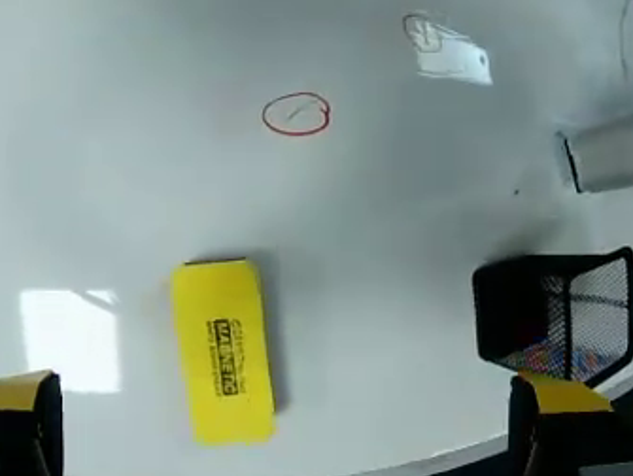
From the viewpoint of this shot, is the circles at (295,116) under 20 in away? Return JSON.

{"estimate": true}

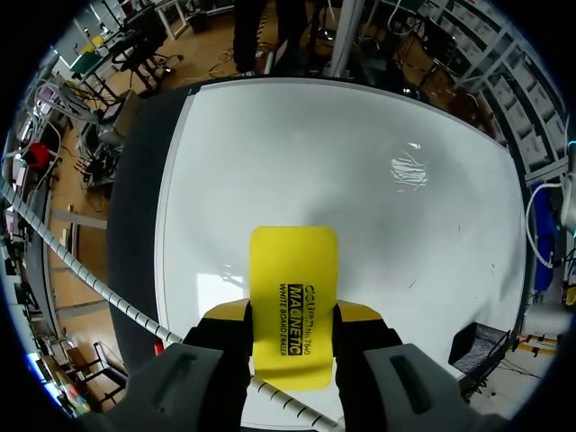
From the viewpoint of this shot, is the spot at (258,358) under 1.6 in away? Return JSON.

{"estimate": false}

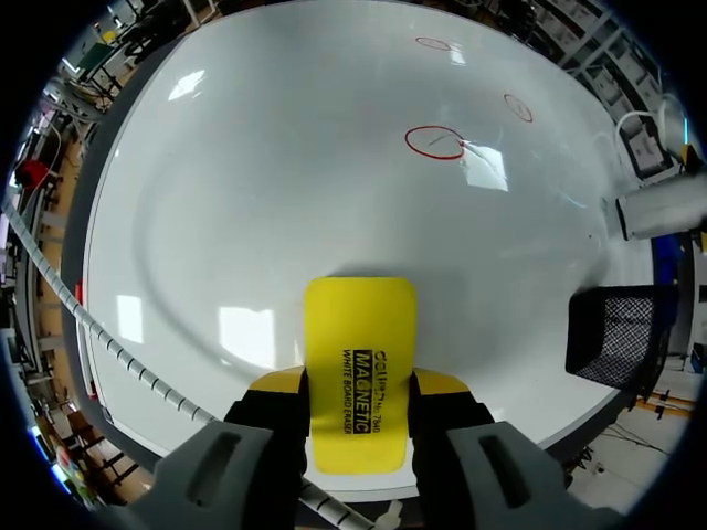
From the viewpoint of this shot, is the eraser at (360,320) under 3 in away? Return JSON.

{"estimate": false}

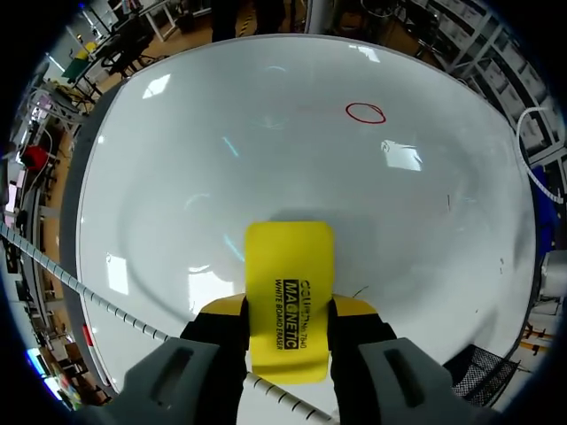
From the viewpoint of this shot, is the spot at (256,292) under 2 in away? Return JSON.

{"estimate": false}

